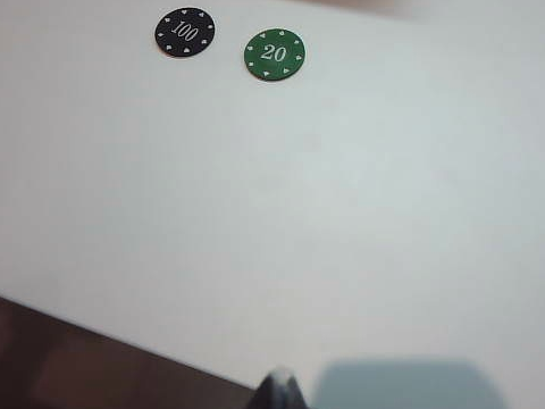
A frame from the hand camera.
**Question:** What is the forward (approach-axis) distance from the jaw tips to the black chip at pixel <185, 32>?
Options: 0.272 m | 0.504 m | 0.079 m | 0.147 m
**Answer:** 0.272 m

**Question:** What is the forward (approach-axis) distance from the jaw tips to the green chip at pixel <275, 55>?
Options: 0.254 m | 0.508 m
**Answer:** 0.254 m

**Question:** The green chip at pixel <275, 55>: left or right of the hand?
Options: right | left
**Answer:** left

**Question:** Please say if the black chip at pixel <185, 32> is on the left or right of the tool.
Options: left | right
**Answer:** left

